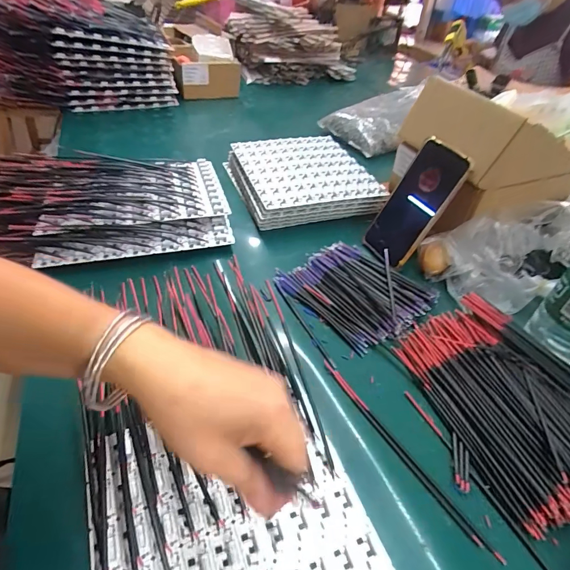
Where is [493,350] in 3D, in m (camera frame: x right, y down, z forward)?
(0.211, 0.066, 0.384)

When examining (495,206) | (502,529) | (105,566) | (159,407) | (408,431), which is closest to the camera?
(159,407)

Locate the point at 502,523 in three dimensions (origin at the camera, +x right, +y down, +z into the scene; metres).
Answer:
(0.172, 0.189, 0.301)

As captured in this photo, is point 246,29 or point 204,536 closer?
point 204,536

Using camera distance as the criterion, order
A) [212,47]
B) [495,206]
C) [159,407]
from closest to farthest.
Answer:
[159,407] < [495,206] < [212,47]

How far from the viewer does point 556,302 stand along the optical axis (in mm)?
380

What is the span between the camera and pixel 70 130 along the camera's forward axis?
96.2cm

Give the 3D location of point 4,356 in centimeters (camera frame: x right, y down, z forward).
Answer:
(-18.4, 4.7, 24.8)

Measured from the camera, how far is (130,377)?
0.208m

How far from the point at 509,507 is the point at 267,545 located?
196mm

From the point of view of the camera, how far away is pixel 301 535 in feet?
0.940

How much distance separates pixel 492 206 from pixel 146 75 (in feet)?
2.575

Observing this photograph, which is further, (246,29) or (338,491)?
(246,29)

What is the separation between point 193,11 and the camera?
1.148 metres

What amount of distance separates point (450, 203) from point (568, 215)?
0.122 metres

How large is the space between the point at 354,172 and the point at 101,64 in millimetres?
610

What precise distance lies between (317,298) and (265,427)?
0.268m

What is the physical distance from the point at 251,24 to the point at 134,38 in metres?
0.418

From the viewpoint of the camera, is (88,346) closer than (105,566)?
Yes

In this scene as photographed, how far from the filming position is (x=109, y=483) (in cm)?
30.4

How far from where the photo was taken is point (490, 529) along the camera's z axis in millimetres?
298

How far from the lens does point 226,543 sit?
0.280 meters

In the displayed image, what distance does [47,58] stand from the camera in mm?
771
